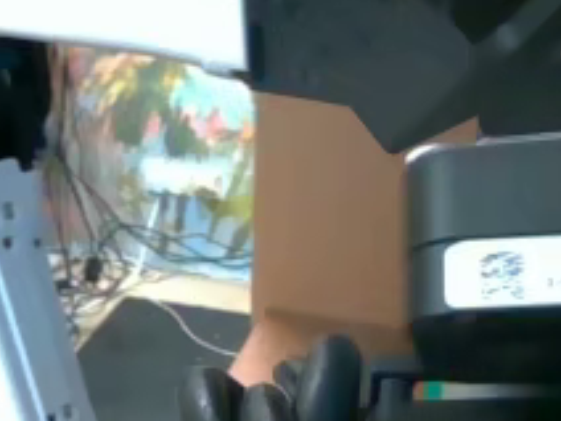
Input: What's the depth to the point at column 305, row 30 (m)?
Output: I'd estimate 0.238 metres.
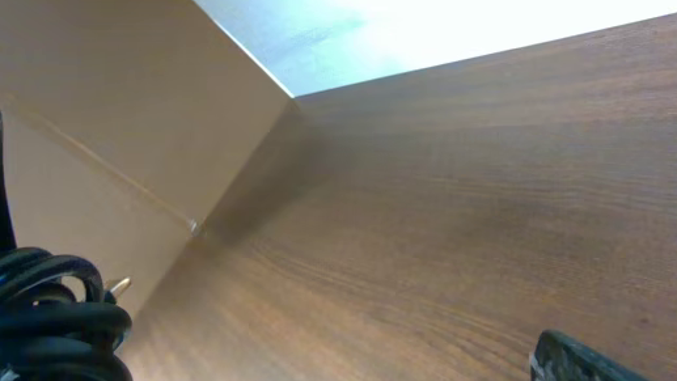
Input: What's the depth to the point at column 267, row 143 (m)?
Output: I'd estimate 1.048 metres.
